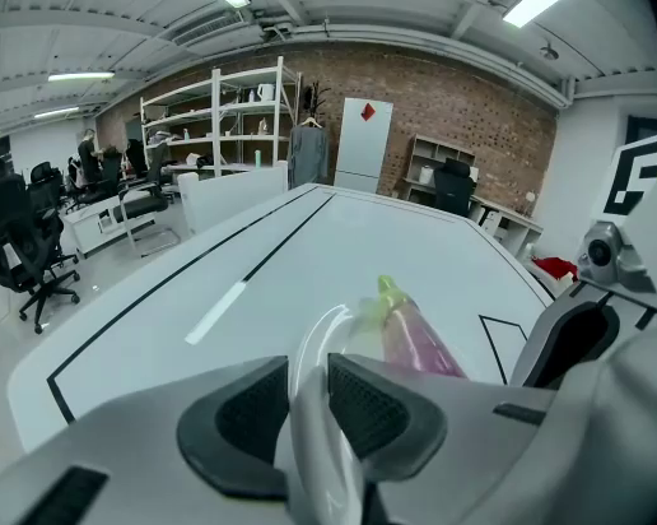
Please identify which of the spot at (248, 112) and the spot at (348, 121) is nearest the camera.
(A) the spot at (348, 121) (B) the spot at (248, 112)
A
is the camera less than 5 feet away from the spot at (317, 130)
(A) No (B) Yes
A
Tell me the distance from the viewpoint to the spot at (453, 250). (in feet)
1 foot
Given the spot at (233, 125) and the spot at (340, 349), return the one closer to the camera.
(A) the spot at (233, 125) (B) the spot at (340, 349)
B
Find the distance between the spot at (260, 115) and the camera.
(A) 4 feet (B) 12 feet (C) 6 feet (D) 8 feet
D
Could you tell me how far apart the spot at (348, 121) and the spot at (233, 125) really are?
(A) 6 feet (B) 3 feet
A
